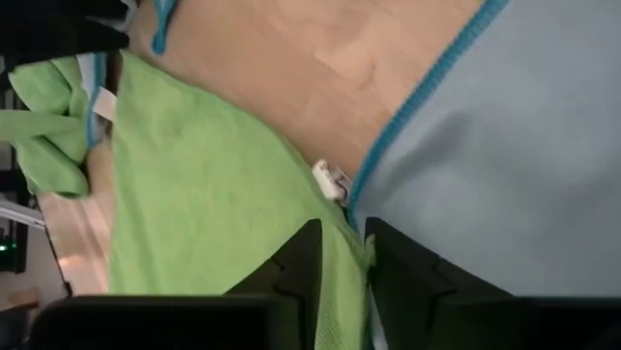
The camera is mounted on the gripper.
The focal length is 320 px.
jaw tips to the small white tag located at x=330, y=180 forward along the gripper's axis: 37 millimeters
